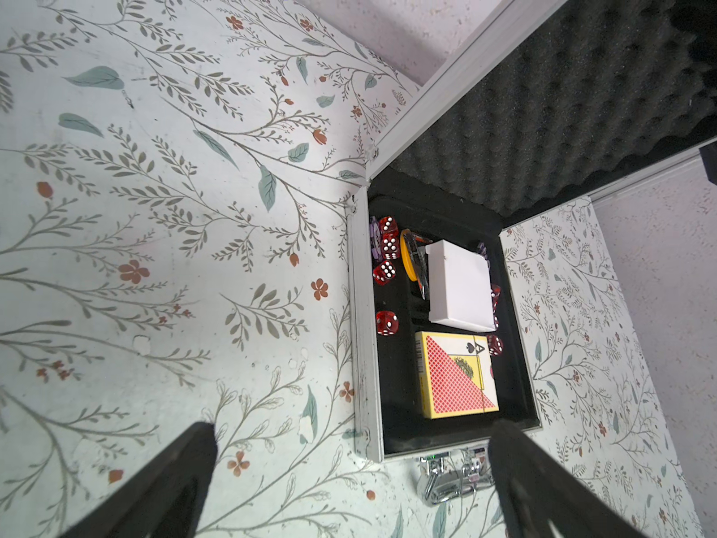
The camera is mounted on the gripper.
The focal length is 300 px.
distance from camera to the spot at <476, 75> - 18.5 centimeters.
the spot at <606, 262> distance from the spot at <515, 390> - 52.3 centimeters.
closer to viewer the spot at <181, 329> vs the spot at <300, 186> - The spot at <181, 329>.
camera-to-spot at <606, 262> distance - 65.4 centimeters.
